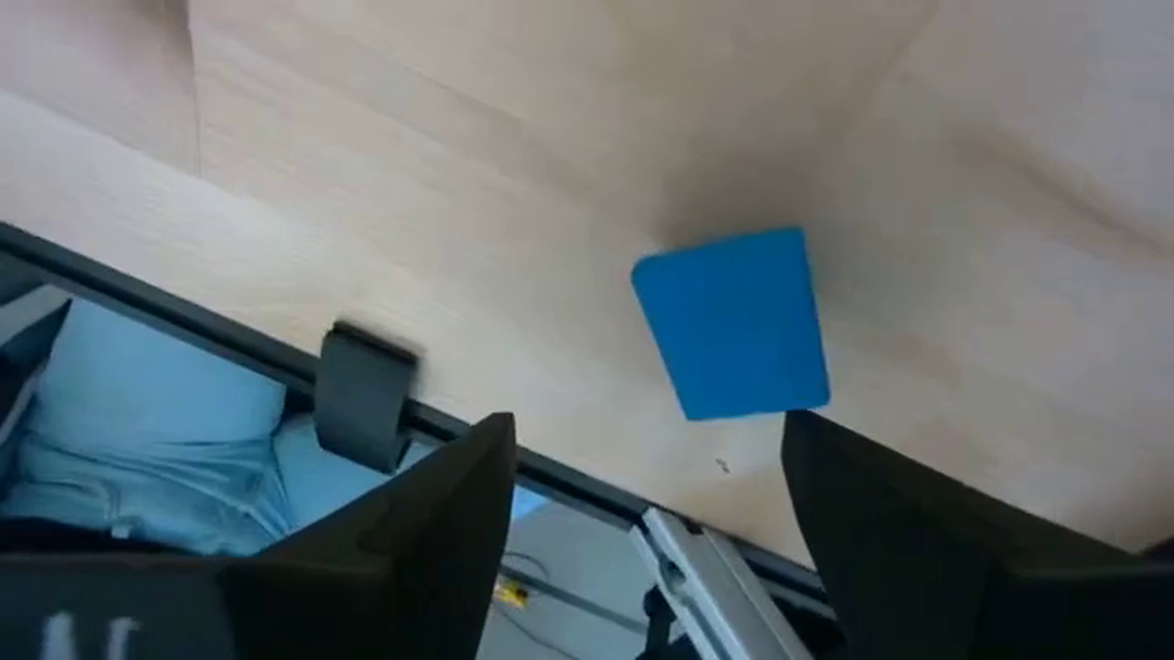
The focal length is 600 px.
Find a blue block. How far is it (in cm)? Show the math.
Pixel: (734, 319)
Opposite edges: (655, 343), (817, 315)
Apparent size = √((817 − 655)² + (343 − 315)²) = 164 px
True size ≈ 2.9 cm
Depth = focal length × true size / apparent size = 600 × 2.9 / 164 = 10.6 cm
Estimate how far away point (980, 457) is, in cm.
14.2
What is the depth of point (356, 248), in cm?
14.5
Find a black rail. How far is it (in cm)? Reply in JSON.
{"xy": [184, 316], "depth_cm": 17.7}
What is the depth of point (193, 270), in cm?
16.4
